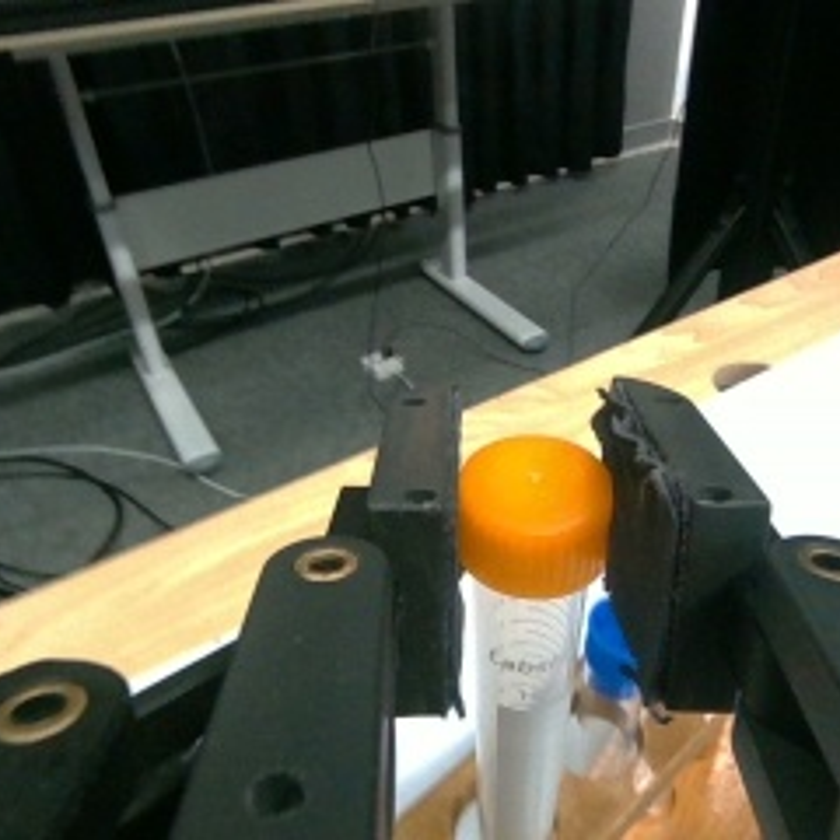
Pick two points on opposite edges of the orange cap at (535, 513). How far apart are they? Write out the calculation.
Actual size ≈ 2.1 cm
Opposite edges: (535, 435), (535, 596)
Size in pixels = 596 - 435 = 161 px
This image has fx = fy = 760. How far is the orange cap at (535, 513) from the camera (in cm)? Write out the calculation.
Depth = focal length * actual size / size in pixels = 760 * 2.1 / 161 = 9.9 cm
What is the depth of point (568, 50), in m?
2.26
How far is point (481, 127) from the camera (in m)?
2.23
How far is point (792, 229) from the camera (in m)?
1.44
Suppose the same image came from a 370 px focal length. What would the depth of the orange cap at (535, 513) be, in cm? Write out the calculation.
Depth = focal length * actual size / size in pixels = 370 * 2.1 / 161 = 4.8 cm
